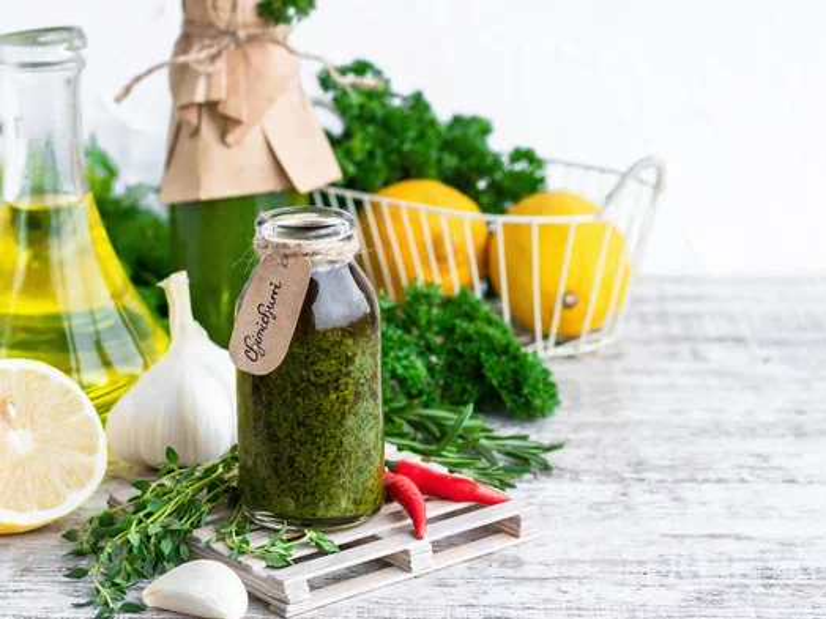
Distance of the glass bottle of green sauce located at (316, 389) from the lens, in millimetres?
approx. 634 millimetres

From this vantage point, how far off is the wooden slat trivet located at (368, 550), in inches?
approx. 25.2 inches

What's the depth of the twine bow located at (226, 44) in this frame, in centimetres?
approx. 78.2 centimetres

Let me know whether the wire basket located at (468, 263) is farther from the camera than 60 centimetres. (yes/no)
yes

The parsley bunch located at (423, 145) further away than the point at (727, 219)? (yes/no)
no

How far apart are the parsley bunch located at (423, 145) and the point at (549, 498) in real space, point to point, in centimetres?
approx. 23.8 centimetres

